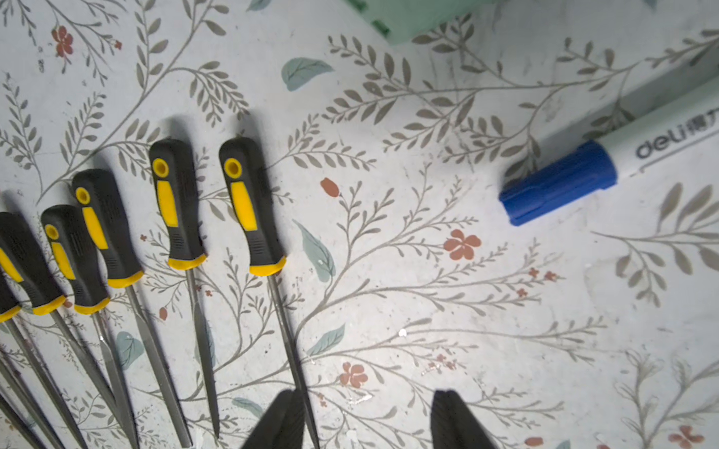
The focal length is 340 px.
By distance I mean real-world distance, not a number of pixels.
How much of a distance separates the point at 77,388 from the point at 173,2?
0.255m

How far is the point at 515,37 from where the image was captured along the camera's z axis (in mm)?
123

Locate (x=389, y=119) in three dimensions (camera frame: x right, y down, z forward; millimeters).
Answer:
(13, -42, 144)

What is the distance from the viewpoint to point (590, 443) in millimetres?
164

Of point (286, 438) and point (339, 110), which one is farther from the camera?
point (339, 110)

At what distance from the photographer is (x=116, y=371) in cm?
23.3

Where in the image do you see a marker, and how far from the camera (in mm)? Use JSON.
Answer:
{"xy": [664, 136], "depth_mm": 108}

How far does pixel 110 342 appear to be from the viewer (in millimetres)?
227

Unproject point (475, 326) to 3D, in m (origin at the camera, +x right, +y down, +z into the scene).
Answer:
(0.055, 0.045, 0.162)

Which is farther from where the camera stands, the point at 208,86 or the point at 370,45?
the point at 208,86

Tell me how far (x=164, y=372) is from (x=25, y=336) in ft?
0.395

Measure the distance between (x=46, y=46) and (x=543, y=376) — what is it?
0.292 meters

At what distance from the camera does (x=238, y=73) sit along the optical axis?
156 mm

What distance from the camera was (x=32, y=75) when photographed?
186 mm

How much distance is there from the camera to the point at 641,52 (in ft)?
0.375

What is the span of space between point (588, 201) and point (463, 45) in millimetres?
76

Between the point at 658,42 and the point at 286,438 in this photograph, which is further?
the point at 658,42

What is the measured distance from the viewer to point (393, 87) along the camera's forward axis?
140 millimetres
